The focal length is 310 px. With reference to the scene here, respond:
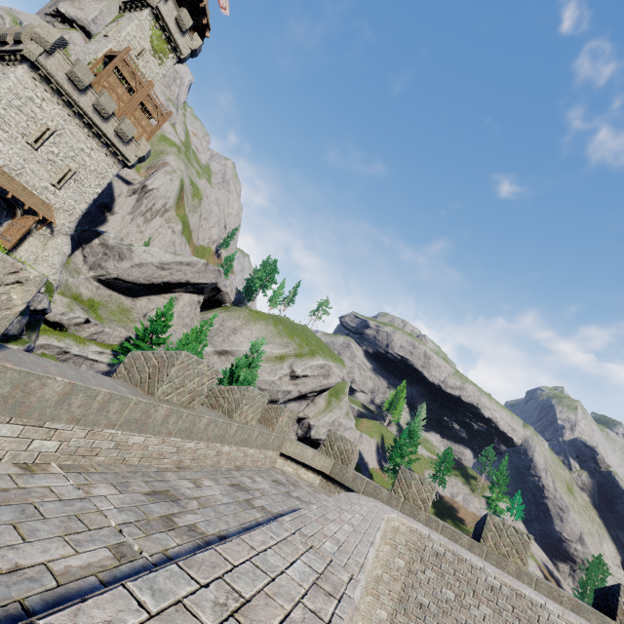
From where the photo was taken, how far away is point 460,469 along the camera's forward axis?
77.2 m

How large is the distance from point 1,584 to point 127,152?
39.2 meters

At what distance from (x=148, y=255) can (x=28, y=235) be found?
13.1 metres

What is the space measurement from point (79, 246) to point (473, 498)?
293 feet

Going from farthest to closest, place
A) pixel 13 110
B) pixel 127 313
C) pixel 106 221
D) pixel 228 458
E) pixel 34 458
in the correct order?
pixel 106 221 > pixel 127 313 > pixel 13 110 > pixel 228 458 > pixel 34 458

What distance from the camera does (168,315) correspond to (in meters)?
36.6

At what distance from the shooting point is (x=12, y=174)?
2581cm

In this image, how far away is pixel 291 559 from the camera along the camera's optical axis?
2451mm

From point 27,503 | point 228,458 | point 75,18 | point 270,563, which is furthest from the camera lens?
point 75,18

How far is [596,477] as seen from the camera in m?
79.6

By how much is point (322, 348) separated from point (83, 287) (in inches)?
1438

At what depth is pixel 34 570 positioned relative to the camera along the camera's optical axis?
8.21 ft

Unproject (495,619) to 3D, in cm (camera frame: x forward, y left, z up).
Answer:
(626, -369, -617)

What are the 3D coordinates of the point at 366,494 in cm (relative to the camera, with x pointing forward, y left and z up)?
(1122, -195, -657)

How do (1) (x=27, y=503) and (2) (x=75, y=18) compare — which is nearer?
(1) (x=27, y=503)

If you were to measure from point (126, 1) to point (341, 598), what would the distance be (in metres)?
52.9

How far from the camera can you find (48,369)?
157 inches

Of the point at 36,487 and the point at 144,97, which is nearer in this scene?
the point at 36,487

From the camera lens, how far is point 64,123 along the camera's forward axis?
27.7 metres

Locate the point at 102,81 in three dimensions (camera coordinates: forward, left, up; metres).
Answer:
(29.27, 19.62, 21.63)

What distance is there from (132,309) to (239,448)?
38998 mm

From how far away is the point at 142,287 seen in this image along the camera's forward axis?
40938 mm

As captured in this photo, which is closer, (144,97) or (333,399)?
(144,97)
